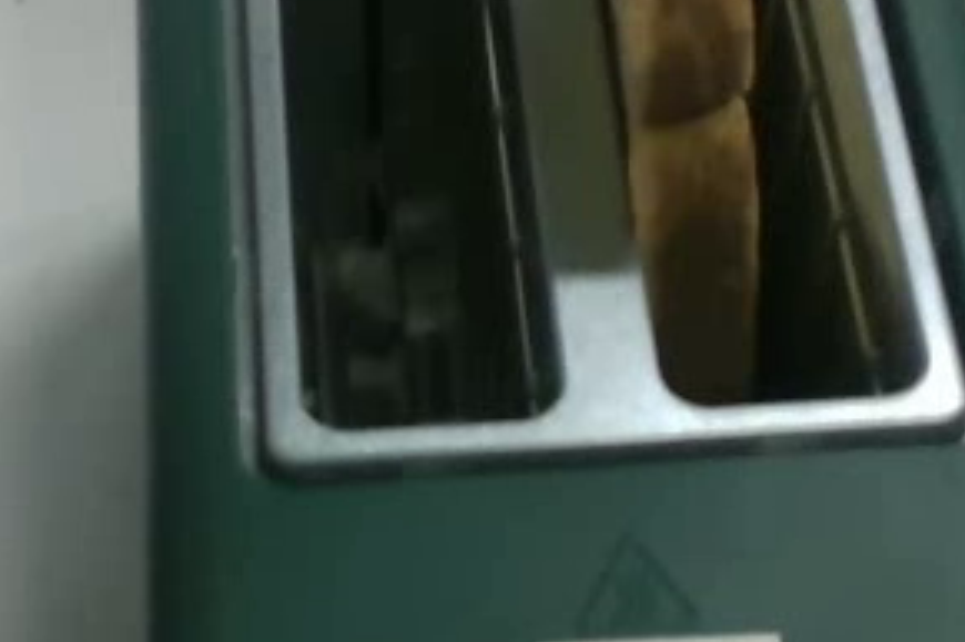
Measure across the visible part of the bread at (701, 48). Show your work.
Real span ≈ 1.8 cm
Edge pixels: (616, 60), (754, 41)
Apparent span = sqrt((754 - 616)^2 + (60 - 41)^2) = 139 px
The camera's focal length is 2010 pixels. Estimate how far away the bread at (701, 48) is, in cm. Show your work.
Depth = focal length * real span / apparent span = 2010 * 1.8 / 139 = 26.0 cm
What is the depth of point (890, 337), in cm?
27.7
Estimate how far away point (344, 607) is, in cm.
25.8
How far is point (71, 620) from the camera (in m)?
0.435
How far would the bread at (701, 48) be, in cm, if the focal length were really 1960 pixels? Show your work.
Depth = focal length * real span / apparent span = 1960 * 1.8 / 139 = 25.4 cm
